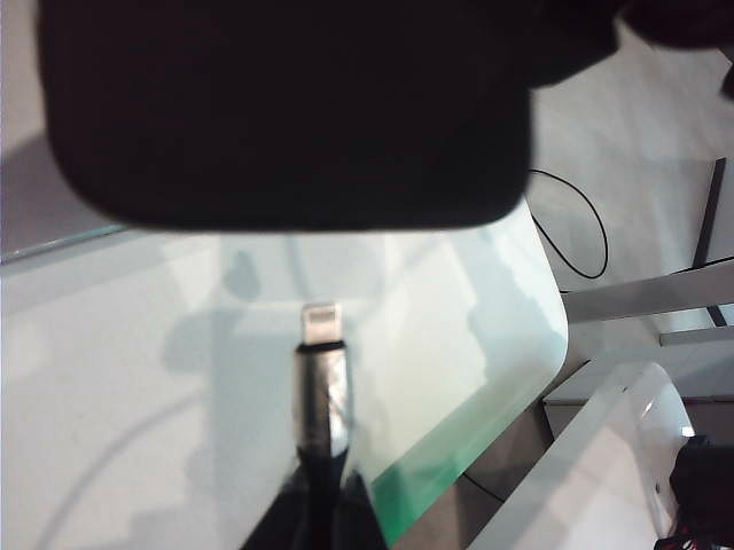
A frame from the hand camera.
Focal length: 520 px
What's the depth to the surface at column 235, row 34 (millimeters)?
71 mm
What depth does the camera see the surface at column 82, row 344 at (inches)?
7.6 in
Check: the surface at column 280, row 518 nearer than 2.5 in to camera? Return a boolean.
False
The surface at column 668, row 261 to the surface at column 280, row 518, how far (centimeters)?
261.3 cm
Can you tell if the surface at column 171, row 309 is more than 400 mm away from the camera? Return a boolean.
False
